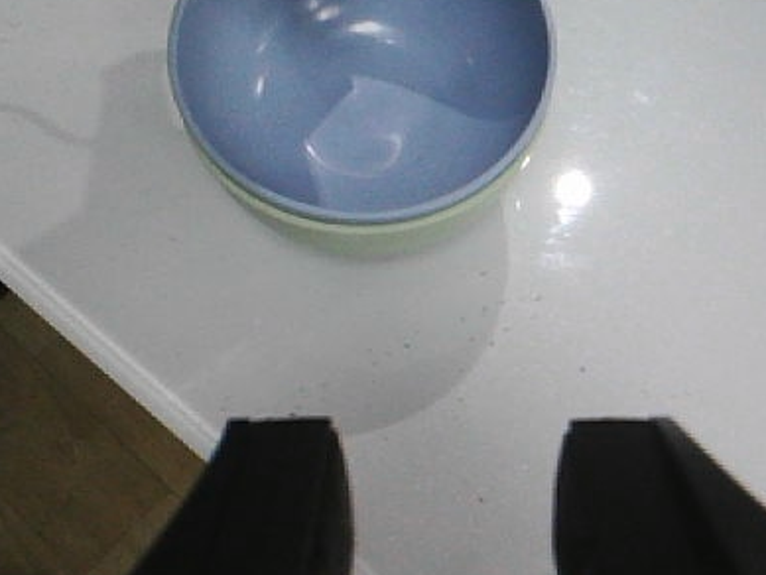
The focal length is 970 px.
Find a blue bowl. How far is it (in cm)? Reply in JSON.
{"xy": [371, 95], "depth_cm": 39.8}
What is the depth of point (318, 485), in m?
0.092
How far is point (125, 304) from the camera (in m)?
0.371
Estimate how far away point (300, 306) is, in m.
0.372
